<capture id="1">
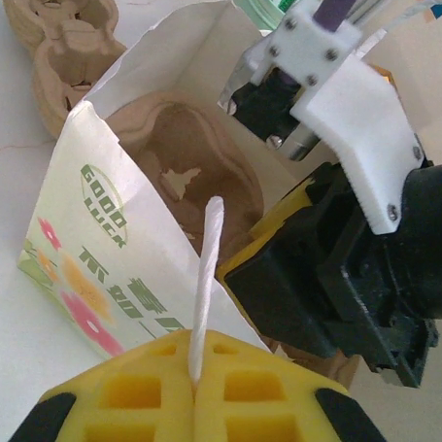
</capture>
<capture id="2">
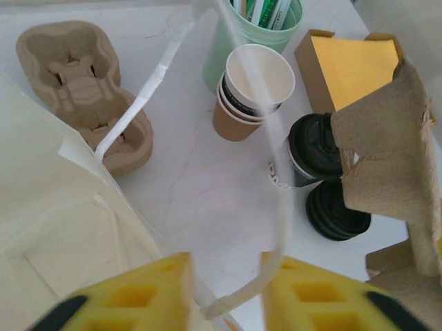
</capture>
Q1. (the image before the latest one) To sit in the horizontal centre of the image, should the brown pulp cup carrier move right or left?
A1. right

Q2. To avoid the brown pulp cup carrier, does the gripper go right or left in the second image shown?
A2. left

